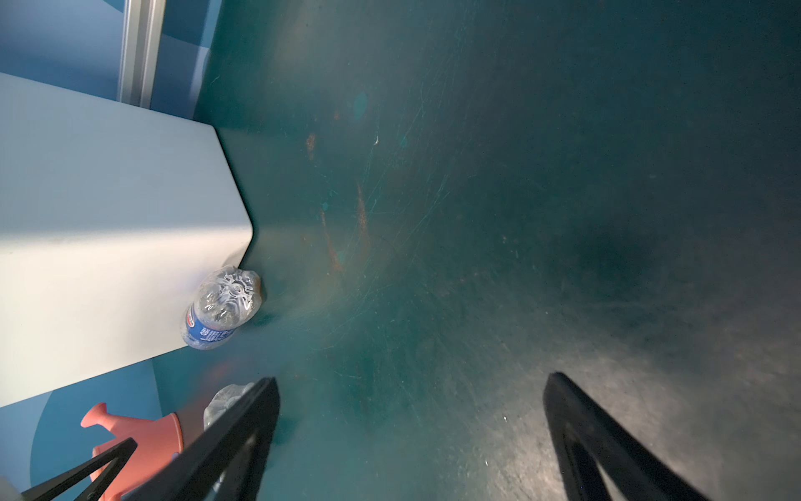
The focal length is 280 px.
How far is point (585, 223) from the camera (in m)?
0.129
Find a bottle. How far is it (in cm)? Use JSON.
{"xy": [226, 303], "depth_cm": 28.8}
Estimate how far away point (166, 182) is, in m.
0.303
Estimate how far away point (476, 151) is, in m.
0.161
